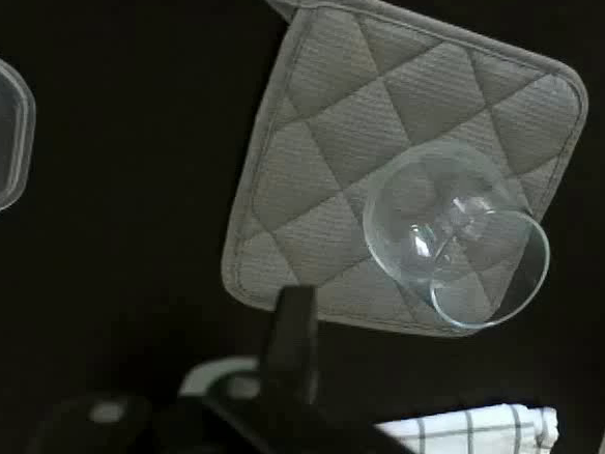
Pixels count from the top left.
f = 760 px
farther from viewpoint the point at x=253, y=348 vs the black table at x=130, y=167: The point at x=253, y=348
